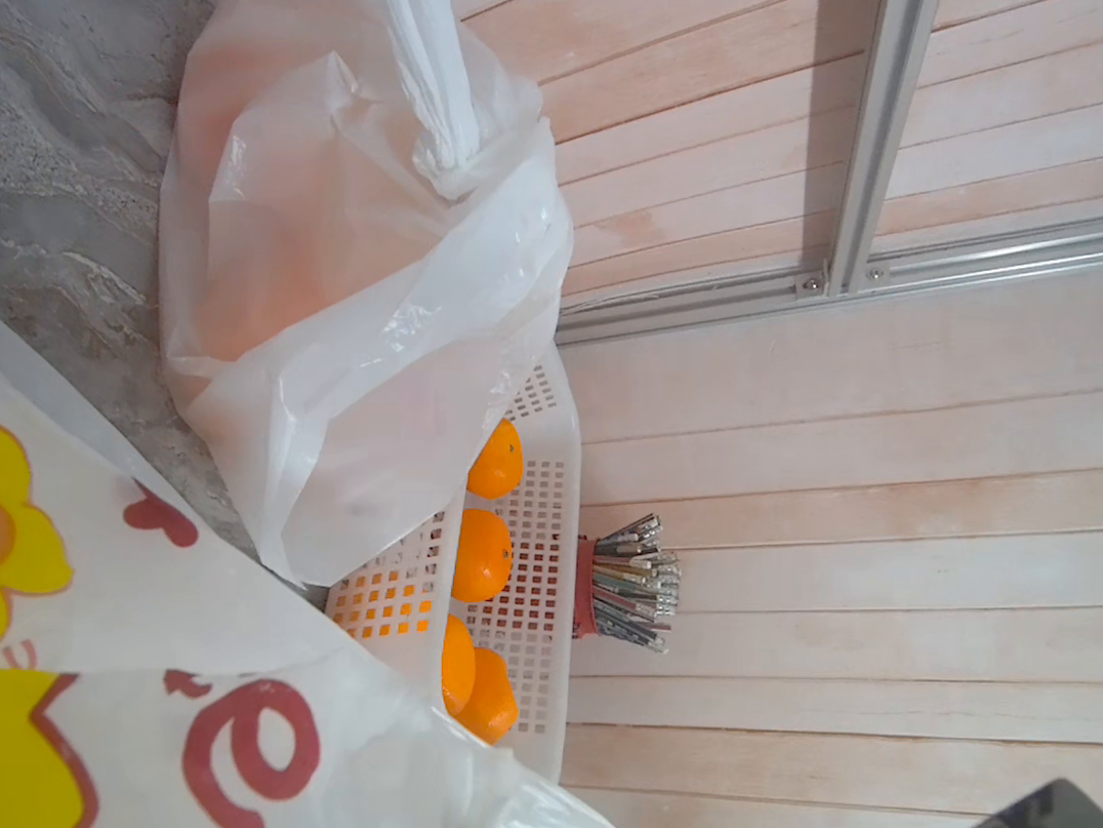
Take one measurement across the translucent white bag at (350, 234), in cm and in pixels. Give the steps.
Physical size ≈ 23.3 cm
Edge pixels: (224, 1), (472, 458)
Size in the image = √((472 − 224)² + (458 − 1)²) = 520 px
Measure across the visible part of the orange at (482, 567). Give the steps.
Physical size ≈ 7.2 cm
Edge pixels: (478, 602), (490, 512)
Size in the image = √((490 − 478)² + (602 − 512)²) = 91 px
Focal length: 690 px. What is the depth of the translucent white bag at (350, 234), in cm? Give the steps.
Depth = focal length × physical size ÷ size in the image = 690 × 23.3 ÷ 520 = 30.9 cm
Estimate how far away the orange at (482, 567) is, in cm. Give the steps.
Depth = focal length × physical size ÷ size in the image = 690 × 7.2 ÷ 91 = 54.6 cm
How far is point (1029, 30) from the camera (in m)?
0.473
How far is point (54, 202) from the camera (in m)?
0.284
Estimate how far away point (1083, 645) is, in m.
0.638
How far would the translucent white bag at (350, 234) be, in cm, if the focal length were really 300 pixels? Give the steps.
Depth = focal length × physical size ÷ size in the image = 300 × 23.3 ÷ 520 = 13.4 cm
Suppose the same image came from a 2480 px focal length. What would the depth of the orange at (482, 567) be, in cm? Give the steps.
Depth = focal length × physical size ÷ size in the image = 2480 × 7.2 ÷ 91 = 196.2 cm
